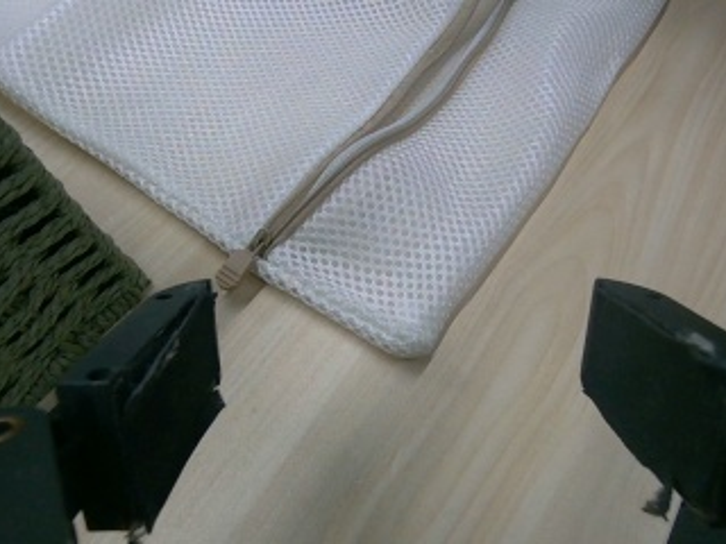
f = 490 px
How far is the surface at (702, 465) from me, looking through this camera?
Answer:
68 mm.
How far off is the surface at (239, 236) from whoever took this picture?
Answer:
196 mm.
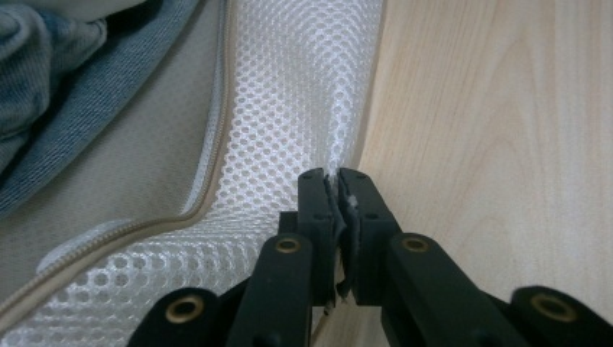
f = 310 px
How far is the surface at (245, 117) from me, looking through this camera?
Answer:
110 mm.
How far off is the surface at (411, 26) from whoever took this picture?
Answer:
132 mm.
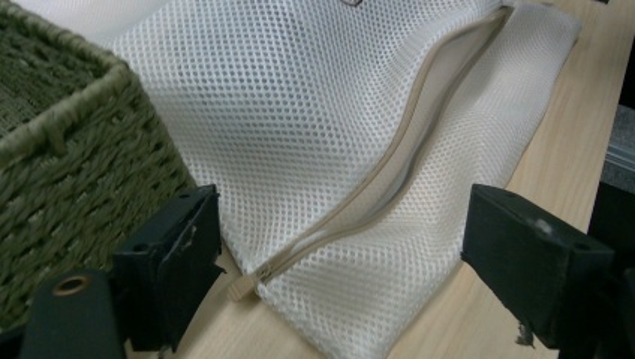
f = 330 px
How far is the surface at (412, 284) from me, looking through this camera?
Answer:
186 mm.
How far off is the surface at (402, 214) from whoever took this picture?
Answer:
207 mm.
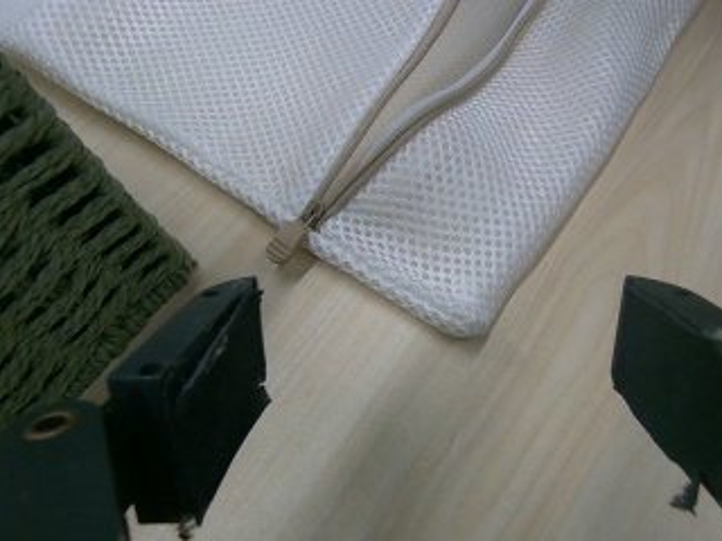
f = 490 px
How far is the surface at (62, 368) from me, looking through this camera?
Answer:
156 mm.
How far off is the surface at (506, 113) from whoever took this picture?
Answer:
200 mm.
